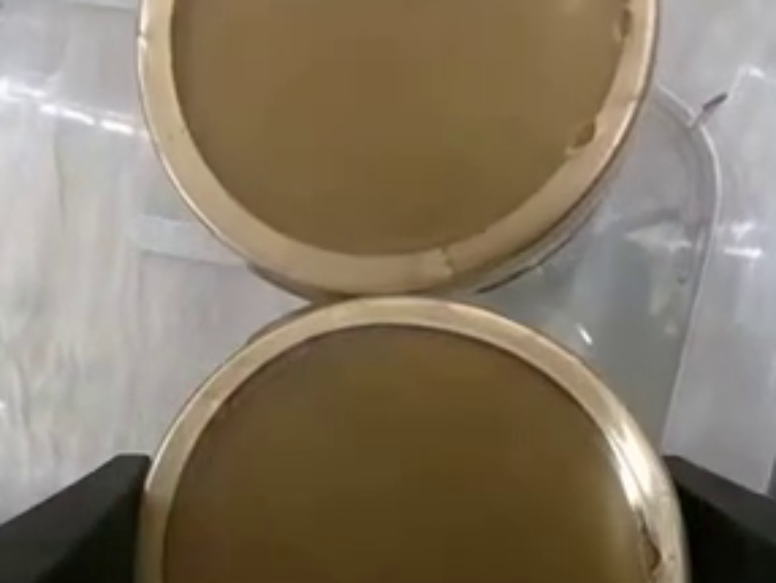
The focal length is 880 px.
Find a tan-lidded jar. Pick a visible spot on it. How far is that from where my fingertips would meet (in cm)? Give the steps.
Where the fingertips would meet: at (401, 493), depth ≈ 11.0 cm
Tan-lidded jar: at (413, 559), depth ≈ 8.8 cm
Forward = object depth - fingertip depth = 8.8 - 11.0 = -2.2 cm
Right of the fingertips ≈ -0.1 cm
Down from the fingertips ≈ 0.3 cm
Total distance = √(forward² + right² + down²) = √((-2.2)² + (-0.1)² + 0.3²) = 2.2 cm
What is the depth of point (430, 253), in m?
0.10
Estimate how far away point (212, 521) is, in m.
0.09
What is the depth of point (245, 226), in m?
0.10
